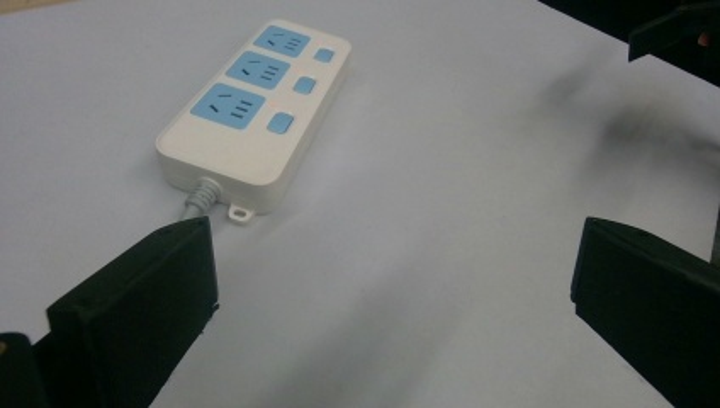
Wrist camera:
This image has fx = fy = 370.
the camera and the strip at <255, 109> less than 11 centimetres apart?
nope

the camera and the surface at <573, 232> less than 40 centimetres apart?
yep

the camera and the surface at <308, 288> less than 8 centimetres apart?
nope

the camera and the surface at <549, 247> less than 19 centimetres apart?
nope

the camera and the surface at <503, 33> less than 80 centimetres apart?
yep

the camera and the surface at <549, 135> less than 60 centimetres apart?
yep

